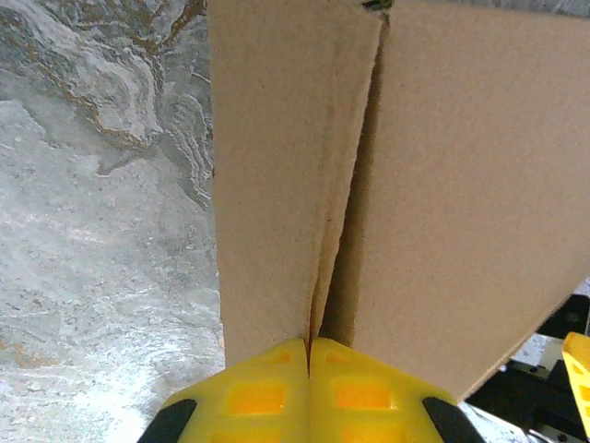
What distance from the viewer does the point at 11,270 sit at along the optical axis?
115 mm

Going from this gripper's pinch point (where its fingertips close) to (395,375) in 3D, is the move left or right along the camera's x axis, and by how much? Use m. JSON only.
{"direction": "right", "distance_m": 0.017}

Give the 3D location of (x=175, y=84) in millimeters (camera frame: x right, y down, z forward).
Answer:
(-38, -42, 110)

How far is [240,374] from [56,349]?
113 millimetres

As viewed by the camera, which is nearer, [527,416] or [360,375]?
[360,375]

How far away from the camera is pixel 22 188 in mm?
103

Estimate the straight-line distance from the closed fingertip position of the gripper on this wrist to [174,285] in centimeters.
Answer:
8.6

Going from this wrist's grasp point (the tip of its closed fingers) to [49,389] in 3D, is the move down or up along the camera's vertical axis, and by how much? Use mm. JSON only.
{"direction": "down", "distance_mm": 36}

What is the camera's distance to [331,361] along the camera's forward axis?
3.02 inches

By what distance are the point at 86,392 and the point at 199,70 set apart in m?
0.154

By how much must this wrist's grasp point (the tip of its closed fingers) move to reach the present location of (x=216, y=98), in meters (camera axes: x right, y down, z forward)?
(-0.028, -0.075, 0.023)

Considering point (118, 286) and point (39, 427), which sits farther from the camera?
point (39, 427)

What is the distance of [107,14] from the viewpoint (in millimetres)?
90

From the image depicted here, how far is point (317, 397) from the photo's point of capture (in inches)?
2.46

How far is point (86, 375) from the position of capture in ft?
0.526

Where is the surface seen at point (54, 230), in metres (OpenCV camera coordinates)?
(-0.078, 0.003, 0.115)

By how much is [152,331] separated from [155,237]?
0.055m

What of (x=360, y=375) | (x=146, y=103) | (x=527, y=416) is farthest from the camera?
(x=527, y=416)

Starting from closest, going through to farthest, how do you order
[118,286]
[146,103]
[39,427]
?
1. [146,103]
2. [118,286]
3. [39,427]

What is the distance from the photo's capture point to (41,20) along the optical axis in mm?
84

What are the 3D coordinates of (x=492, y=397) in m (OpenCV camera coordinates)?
(0.161, 0.145, 0.297)

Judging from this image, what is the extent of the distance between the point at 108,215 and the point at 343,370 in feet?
0.311

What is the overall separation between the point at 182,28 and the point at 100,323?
117 millimetres

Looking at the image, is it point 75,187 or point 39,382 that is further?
point 39,382

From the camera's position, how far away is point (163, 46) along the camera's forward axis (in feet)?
0.334

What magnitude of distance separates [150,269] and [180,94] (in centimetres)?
7.1

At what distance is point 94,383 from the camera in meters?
0.166
